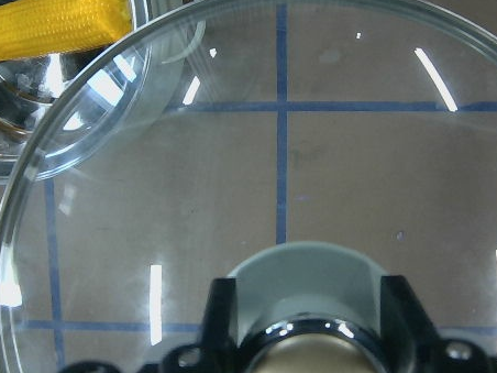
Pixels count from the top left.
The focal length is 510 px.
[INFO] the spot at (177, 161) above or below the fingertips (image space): above
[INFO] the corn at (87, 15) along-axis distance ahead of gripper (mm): 260
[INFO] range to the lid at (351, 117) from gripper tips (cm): 35.7
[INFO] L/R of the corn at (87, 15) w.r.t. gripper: left
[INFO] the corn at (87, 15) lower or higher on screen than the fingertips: higher
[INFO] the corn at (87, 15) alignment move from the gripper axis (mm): left by 159; up by 117
